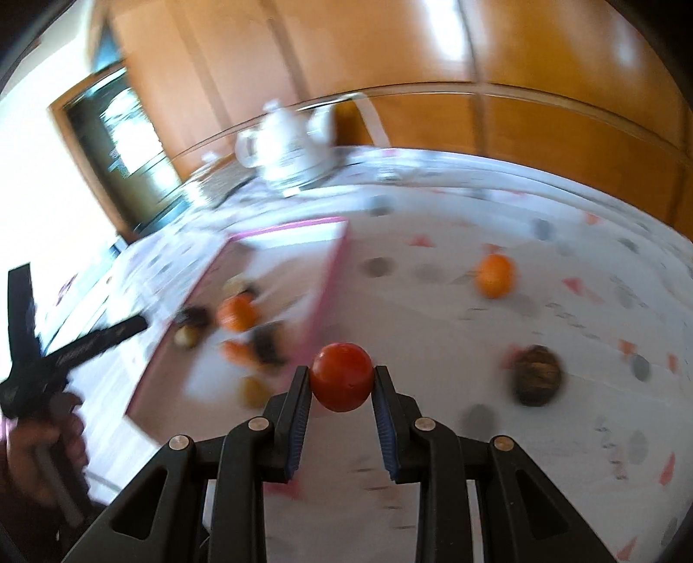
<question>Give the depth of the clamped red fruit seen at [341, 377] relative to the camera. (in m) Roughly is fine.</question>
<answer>Maybe 0.10 metres.</answer>
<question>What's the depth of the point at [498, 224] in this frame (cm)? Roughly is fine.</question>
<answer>Looks like 28 centimetres.</answer>
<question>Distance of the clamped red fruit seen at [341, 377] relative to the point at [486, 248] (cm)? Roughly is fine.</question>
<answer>Somewhere around 24 centimetres.</answer>
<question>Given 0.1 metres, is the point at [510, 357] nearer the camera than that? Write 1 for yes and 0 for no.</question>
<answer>0</answer>
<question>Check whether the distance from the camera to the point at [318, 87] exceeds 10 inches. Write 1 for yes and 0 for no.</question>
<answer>1</answer>
